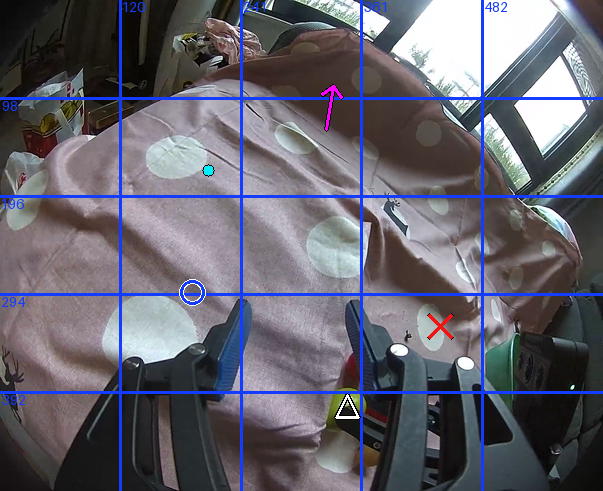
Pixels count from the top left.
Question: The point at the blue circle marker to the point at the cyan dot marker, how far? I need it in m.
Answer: 0.128 m

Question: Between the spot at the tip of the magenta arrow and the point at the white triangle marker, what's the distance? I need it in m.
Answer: 0.536 m

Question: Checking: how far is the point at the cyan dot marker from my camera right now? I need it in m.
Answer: 0.215 m

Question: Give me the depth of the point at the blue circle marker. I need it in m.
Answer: 0.154 m

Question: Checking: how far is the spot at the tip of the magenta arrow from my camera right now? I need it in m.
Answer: 0.411 m

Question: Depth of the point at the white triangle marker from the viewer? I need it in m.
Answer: 0.124 m

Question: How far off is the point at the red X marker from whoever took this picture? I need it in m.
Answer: 0.277 m

